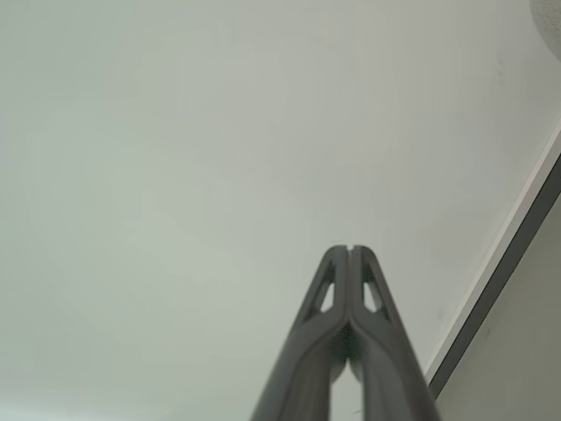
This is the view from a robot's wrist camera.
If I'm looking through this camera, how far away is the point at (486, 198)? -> 69.3 centimeters
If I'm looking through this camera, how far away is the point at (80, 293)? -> 85.0 centimeters
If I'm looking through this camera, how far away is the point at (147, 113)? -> 67.4 centimeters
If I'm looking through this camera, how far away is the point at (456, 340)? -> 84.9 centimeters
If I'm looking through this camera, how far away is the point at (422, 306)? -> 81.7 centimeters
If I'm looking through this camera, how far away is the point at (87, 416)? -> 103.4 centimeters
